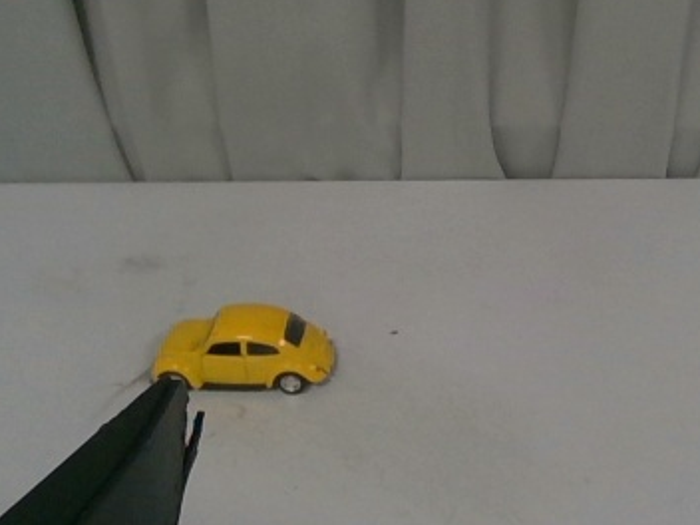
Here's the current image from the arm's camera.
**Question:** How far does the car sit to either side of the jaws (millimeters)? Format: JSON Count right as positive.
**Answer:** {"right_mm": -95}

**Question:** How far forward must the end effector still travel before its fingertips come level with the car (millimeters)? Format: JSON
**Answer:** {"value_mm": 261}

